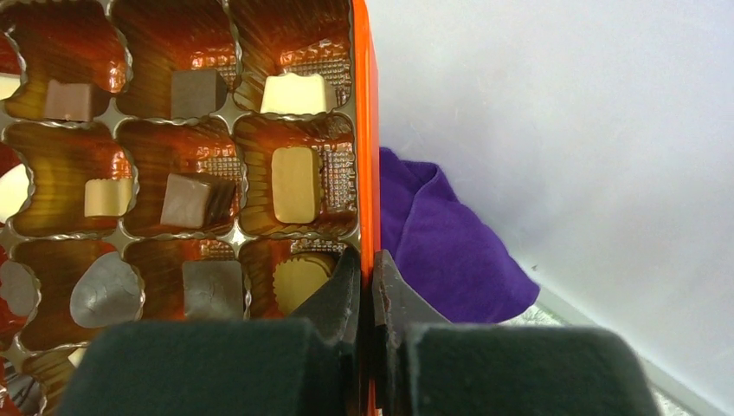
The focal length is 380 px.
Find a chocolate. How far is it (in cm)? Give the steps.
Position in the image: (200, 194)
Endpoints: (193, 228), (203, 172)
Span in the image = √((203 − 193)² + (228 − 172)²) = 57 px
Actual span ≈ 2.4 cm
Depth = focal length × actual span ÷ span in the image = 380 × 2.4 ÷ 57 = 16.0 cm
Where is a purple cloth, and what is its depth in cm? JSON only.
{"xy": [460, 269], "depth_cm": 31.3}
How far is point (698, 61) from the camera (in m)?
0.234
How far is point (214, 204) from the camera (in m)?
0.156
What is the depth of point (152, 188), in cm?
16.0
